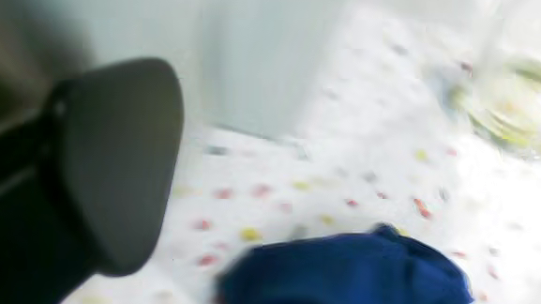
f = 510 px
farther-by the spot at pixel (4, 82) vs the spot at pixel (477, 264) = 11 centimeters
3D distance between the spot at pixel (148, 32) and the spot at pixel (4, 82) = 21 centimeters
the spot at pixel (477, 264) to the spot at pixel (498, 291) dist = 2 centimeters
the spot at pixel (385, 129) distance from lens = 39 centimeters
